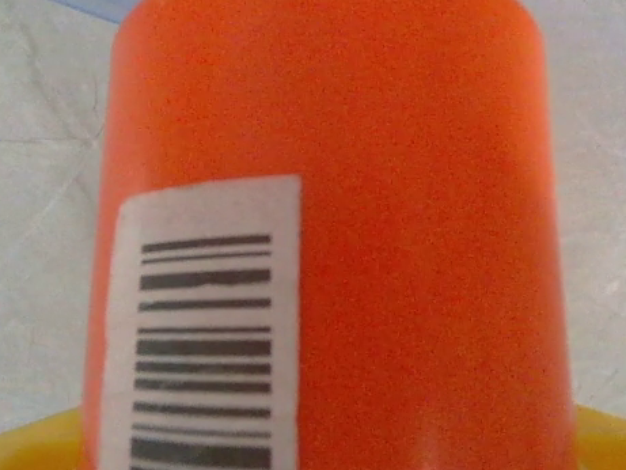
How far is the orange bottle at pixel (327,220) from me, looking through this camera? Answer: It's about 5cm away.
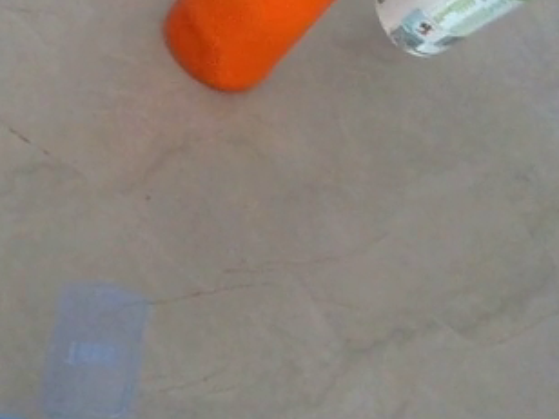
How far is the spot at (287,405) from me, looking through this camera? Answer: It's about 27cm away.
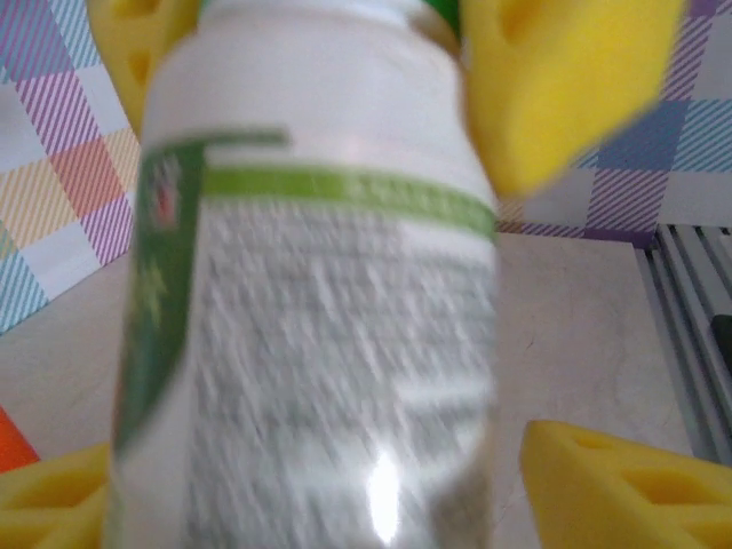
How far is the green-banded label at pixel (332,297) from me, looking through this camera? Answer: It's about 5cm away.
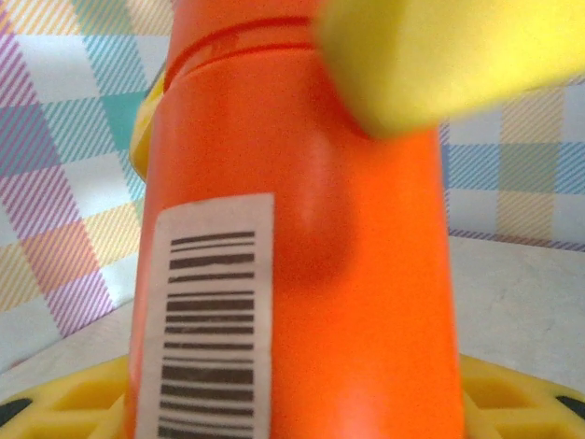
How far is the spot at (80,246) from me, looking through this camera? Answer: It's about 57cm away.
